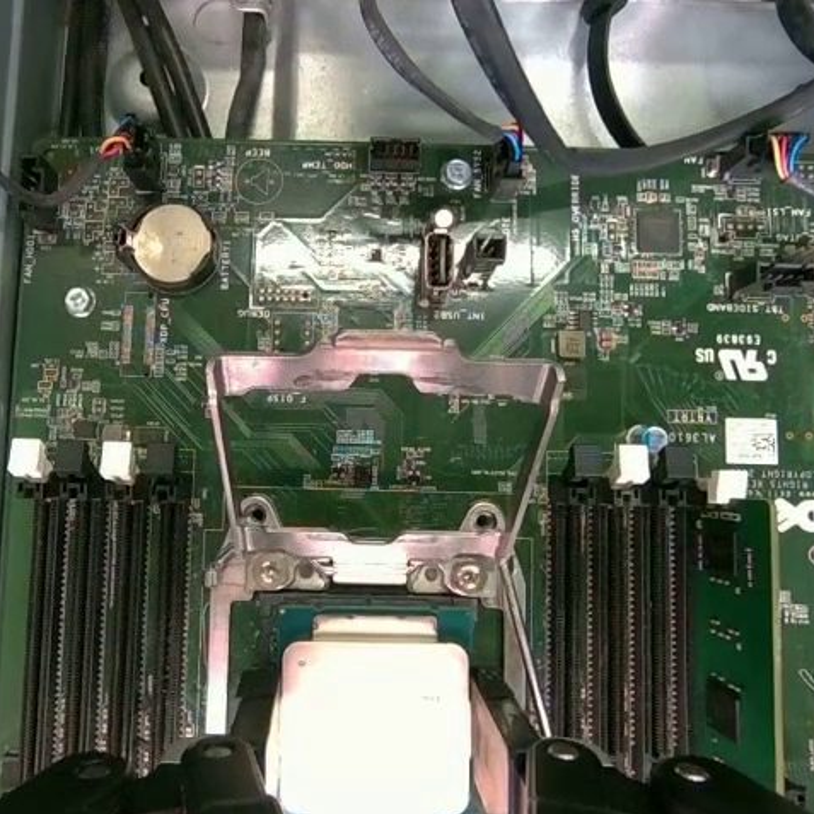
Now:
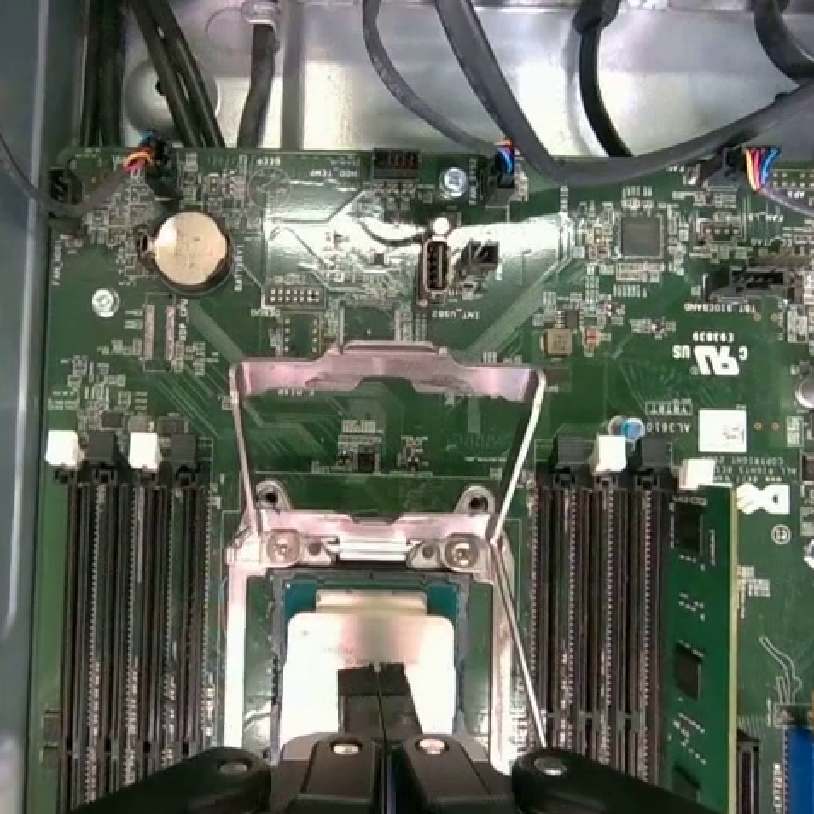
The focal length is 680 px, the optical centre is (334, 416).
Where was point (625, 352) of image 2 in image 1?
[643, 356]
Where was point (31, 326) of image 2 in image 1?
out of view
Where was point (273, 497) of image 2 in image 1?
[261, 514]
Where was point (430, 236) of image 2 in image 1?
[432, 229]
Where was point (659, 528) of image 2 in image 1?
[685, 547]
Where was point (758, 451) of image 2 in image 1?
[790, 463]
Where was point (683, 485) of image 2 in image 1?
[712, 499]
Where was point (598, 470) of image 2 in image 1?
[618, 482]
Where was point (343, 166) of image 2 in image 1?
[338, 157]
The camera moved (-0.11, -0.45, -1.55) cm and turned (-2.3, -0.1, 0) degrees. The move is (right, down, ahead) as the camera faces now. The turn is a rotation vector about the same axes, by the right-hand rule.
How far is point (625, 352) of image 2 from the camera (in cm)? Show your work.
Same point in image 1: (643, 356)
Lens distortion: small
Corrected for the turn = (643, 356) rotated by (2.3, 0.1, 0) degrees = (646, 328)
Shift in y = 328 - 352 = -24 px
Pixels from centre = 328 - 416 = -88 px
Depth = (focal length * move down - pixels from centre * move ahead) / shift = (680 * (-0.45) - (-88) * (-1.55)) / (-24) = (-306 - 136.4) / (-24) = -442.4 / (-24) = 18.4 cm
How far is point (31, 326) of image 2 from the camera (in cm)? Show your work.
Same point in image 1: out of view, so can't triangulate
Depth ≈ 18.0 cm
